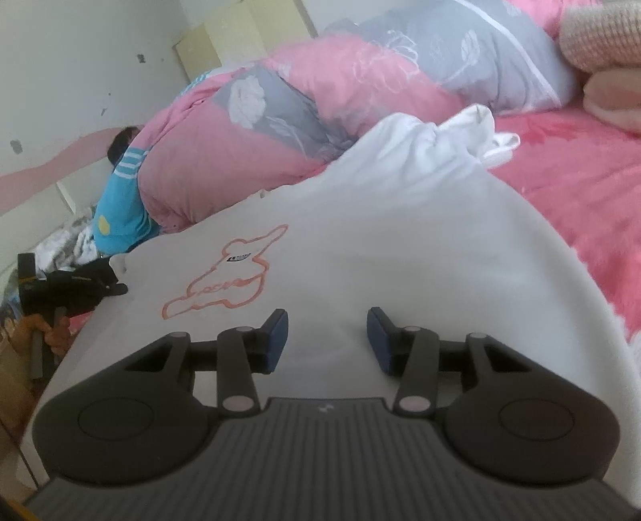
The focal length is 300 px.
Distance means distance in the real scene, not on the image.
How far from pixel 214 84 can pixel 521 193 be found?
2.132ft

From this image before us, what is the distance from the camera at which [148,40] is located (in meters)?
1.605

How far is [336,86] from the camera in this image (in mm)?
418

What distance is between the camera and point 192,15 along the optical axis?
77.42 inches

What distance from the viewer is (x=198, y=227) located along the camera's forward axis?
0.476 m

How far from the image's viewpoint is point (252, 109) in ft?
1.539

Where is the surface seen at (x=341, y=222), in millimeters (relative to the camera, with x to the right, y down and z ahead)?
(14, -21, 260)

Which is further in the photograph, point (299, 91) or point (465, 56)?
point (299, 91)

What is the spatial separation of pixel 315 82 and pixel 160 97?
190.4 cm

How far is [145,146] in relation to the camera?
51.9 cm

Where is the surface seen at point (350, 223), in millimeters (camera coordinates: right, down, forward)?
(20, -20, 249)

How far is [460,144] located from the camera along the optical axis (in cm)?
27.2

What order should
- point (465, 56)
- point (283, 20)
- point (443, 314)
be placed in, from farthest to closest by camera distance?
point (283, 20) > point (465, 56) > point (443, 314)

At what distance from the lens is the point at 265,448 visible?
44 mm

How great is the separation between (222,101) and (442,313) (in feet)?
1.741

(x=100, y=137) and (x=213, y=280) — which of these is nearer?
(x=213, y=280)

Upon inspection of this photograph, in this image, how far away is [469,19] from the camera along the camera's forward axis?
30.6 cm

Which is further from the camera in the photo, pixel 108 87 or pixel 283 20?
pixel 283 20

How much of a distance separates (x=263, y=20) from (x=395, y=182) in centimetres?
215.8

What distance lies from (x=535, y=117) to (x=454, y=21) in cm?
18.8

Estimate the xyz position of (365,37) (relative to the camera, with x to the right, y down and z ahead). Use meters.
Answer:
(0.062, -0.328, 0.381)

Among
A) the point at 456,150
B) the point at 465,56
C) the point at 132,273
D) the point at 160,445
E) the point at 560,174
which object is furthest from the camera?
the point at 132,273

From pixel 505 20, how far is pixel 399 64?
0.640 feet
